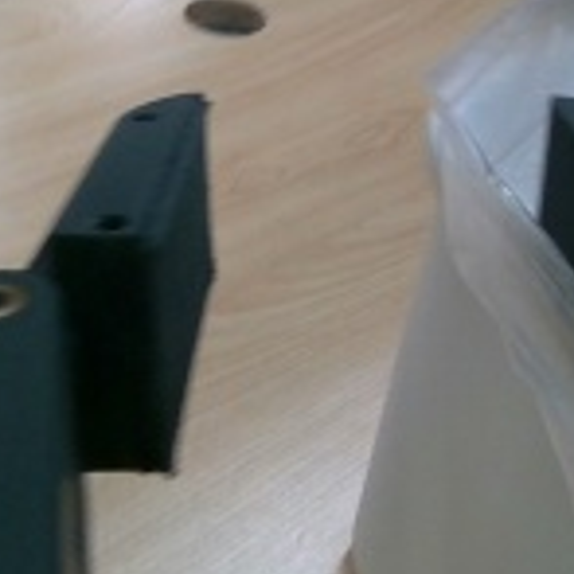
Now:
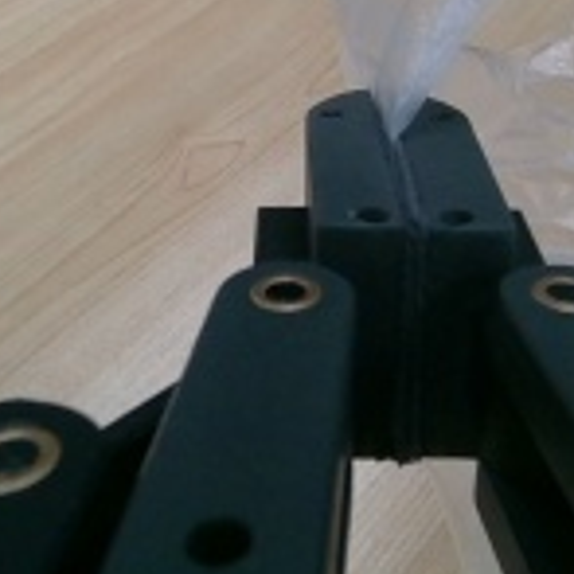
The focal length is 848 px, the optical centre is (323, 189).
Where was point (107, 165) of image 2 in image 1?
hidden
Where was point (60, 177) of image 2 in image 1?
hidden
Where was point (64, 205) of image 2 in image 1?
hidden
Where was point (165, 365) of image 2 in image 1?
hidden
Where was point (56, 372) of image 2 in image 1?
hidden
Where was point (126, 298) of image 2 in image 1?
hidden
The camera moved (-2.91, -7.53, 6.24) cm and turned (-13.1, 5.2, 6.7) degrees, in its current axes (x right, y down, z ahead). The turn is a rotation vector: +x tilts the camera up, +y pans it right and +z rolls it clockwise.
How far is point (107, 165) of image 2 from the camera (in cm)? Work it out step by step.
Same point in image 1: hidden, so can't triangulate
Depth ≈ 30.0 cm
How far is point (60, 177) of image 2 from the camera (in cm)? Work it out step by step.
Same point in image 1: hidden, so can't triangulate
Depth ≈ 29.5 cm
